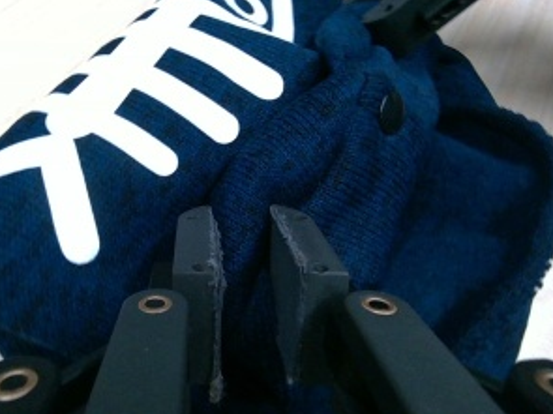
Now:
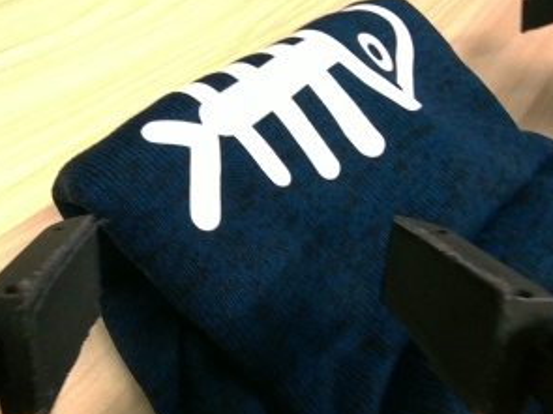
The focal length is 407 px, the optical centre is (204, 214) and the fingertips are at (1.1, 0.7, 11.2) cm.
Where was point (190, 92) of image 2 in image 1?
[36, 108]
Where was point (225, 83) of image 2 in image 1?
[74, 83]
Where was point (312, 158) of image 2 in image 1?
[199, 124]
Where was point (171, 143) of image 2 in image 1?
[15, 170]
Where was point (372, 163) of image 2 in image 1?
[275, 106]
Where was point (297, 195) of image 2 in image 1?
[189, 180]
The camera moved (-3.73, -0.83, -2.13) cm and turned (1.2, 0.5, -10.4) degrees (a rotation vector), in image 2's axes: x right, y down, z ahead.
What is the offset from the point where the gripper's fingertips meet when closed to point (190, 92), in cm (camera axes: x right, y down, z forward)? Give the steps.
In image 1: (36, 108)
Lens distortion: small
Without the rotation = (36, 108) rotated by (-1.2, -0.5, 10.4) degrees = (54, 88)
Disparity in x = 54 - 190 = -136 px
Pixels from centre = 54 - 204 = -150 px
Depth = (focal length * move right - pixels from centre * move ahead) / disparity = (407 * (-3.73) - (-150) * (-2.13)) / (-136) = (-1518.11 - 319.5) / (-136) = -1837.61 / (-136) = 13.5 cm
Right of the camera = (x - centre x) * depth / focal length = (190 - 204) * 13.5 / 407 = -0.5 cm
Down from the camera = (y - centre y) * depth / focal length = (92 - 214) * 13.5 / 407 = -4.0 cm
From the fingertips = (right, down, depth) - fingertips = (-0.5, -4.0, 13.5) - (1.1, 0.7, 11.2) = (-1.6, -4.7, 2.3) cm
Between the fingers? no
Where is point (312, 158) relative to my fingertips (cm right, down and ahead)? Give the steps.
In image 1: (199, 124)
Lens distortion: small
Without the rotation = (199, 124) rotated by (-1.2, -0.5, 10.4) degrees = (211, 133)
Disparity in x = 211 - 312 = -101 px
Pixels from centre = 211 - 204 = 7 px
Depth = (focal length * move right - pixels from centre * move ahead) / disparity = (407 * (-3.73) - 7 * (-2.13)) / (-101) = (-1518.11 - (-14.91)) / (-101) = -1503.2 / (-101) = 14.9 cm
Right of the camera = (x - centre x) * depth / focal length = (312 - 204) * 14.9 / 407 = 4.0 cm
Down from the camera = (y - centre y) * depth / focal length = (158 - 214) * 14.9 / 407 = -2.1 cm
From the fingertips = (right, down, depth) - fingertips = (4.0, -2.1, 14.9) - (1.1, 0.7, 11.2) = (2.9, -2.8, 3.7) cm
Between the fingers? no
